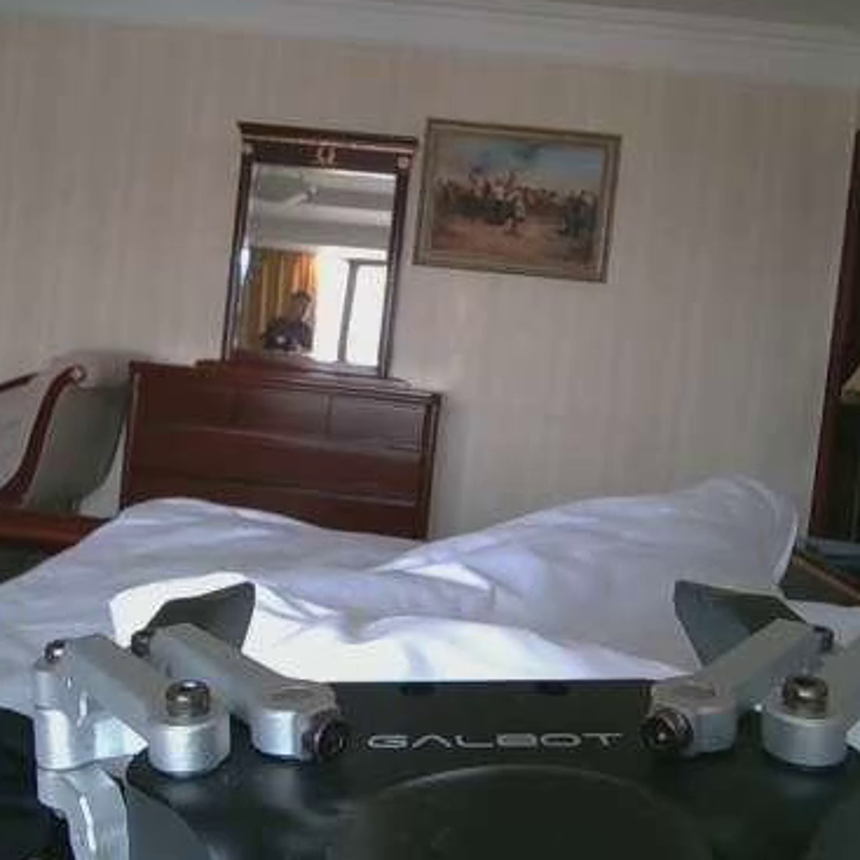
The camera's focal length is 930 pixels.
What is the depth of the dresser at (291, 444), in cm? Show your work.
Actual size ≈ 109.2 cm
Opposite edges: (130, 426), (432, 461)
Size in the image = sqrt((432 - 130)^2 + (461 - 426)^2) = 304 px
Depth = focal length * actual size / size in the image = 930 * 109.2 / 304 = 334.1 cm
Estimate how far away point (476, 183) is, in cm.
368.3
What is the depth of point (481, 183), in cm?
368.2
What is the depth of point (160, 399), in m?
3.310
